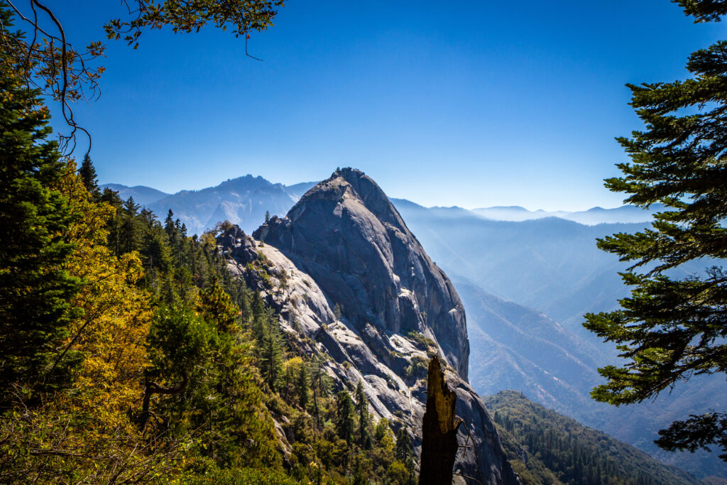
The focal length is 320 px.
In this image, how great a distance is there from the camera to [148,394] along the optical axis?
48.6ft

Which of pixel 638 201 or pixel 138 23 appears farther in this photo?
pixel 638 201

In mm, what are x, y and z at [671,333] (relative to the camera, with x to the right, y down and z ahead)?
(7029, 2076, 7418)

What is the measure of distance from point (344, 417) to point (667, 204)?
44027 mm

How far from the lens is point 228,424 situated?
18.0 meters

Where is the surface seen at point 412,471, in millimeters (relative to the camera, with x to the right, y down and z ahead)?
(7693, 36161, 51375)

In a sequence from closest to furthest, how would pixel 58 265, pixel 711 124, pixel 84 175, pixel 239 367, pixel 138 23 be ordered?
pixel 138 23, pixel 711 124, pixel 58 265, pixel 239 367, pixel 84 175

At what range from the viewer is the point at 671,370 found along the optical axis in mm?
7336

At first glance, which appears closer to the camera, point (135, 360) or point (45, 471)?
point (45, 471)

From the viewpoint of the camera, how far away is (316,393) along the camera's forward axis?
52.3 m

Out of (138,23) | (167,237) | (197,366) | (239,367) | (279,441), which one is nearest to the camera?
(138,23)

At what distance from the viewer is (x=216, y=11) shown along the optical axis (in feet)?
18.5

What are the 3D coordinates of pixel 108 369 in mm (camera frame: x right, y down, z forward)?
(-12199, 6074, 15523)

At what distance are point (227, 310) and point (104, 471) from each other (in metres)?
14.1

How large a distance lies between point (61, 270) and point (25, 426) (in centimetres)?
835

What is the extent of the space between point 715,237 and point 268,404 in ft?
118

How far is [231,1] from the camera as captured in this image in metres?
5.59

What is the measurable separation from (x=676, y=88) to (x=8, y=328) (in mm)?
20575

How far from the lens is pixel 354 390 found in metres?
71.1

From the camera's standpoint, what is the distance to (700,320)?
23.7ft

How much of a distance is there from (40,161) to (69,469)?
1171 cm

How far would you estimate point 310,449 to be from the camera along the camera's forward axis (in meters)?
30.6

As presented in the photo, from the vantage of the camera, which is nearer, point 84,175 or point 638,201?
point 638,201
